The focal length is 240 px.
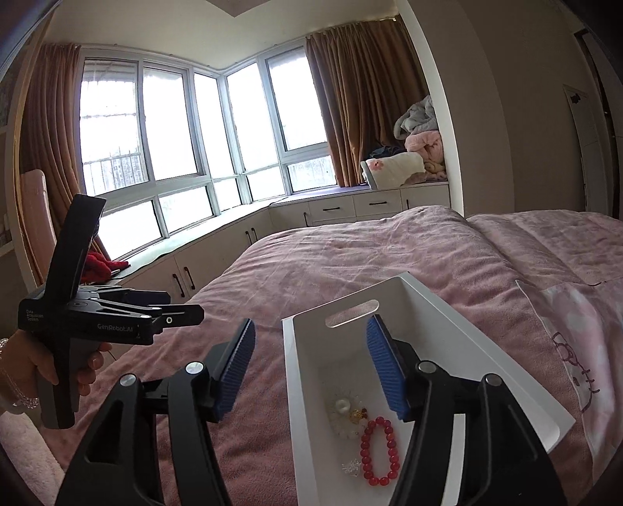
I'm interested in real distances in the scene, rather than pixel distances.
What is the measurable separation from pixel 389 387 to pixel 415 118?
200.9 centimetres

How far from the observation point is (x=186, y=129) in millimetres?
1834

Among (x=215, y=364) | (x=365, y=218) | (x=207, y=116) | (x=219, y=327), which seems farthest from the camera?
(x=207, y=116)

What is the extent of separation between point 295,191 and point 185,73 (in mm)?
1839

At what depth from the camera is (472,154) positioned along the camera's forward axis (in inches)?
41.21

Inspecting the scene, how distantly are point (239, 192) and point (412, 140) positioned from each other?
1.951 metres

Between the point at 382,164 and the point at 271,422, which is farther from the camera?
the point at 382,164

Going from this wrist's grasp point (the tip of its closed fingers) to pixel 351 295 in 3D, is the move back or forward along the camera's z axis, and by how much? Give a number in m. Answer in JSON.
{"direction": "forward", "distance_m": 0.186}

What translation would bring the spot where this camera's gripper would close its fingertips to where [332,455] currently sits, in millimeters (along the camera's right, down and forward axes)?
(20, 156, 45)

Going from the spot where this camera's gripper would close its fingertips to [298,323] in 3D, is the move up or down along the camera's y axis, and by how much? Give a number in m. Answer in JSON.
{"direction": "down", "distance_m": 0.049}

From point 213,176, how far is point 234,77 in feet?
4.312

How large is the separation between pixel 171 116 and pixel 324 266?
2.126 m

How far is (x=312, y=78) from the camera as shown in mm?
1812

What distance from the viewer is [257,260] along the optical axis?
774 millimetres

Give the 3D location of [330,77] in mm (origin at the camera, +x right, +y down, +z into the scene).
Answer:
(181, -1708, 1775)

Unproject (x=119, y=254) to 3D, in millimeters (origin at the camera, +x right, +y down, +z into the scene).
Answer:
(-1331, -30, 1272)

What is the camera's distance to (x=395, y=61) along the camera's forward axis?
154.9cm

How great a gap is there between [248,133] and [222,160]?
1.447 ft

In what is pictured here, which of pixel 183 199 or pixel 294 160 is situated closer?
pixel 183 199

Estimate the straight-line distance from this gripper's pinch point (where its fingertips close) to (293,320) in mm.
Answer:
186

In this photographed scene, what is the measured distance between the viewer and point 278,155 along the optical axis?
2342 mm

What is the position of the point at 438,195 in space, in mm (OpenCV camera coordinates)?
(912, -457, 1497)

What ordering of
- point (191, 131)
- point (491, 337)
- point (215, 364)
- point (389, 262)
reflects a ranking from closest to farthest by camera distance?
point (215, 364)
point (491, 337)
point (389, 262)
point (191, 131)

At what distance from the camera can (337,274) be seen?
0.572 m

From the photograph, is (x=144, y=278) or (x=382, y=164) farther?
(x=382, y=164)

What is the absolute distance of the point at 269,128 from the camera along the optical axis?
229.8 cm

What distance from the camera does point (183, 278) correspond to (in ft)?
3.607
